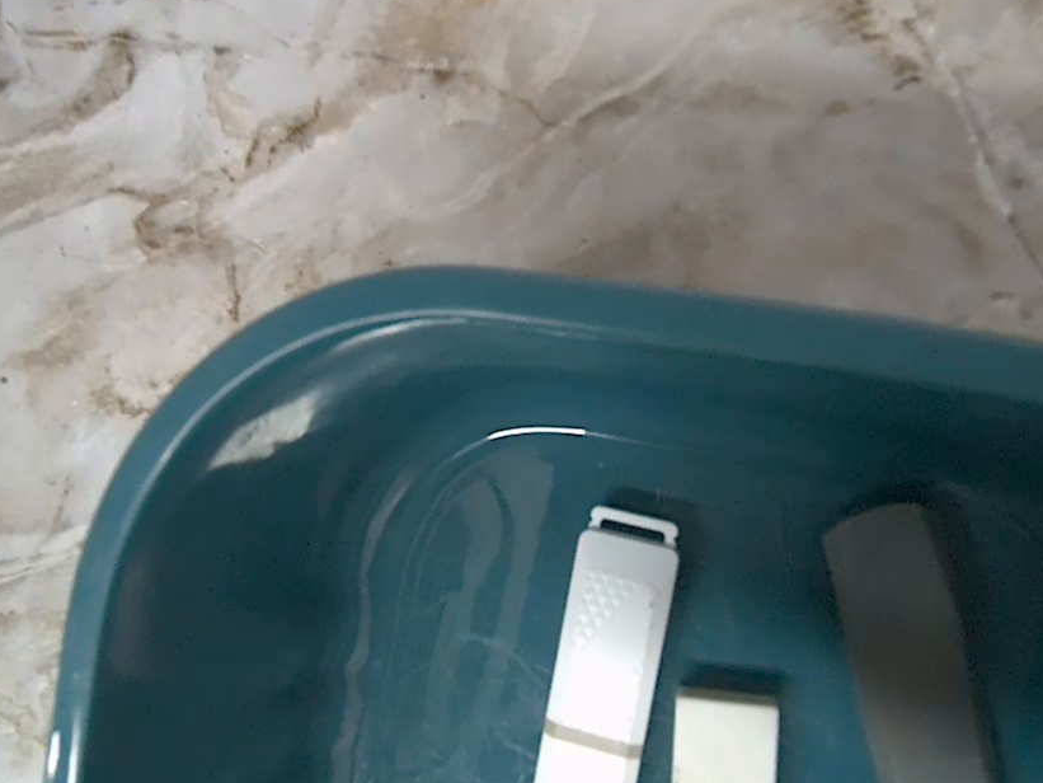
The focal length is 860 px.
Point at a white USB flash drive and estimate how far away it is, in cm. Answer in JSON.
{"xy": [624, 568], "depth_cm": 15.0}
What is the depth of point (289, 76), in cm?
16.9
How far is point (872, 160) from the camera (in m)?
0.15
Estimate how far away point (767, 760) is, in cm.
14.6
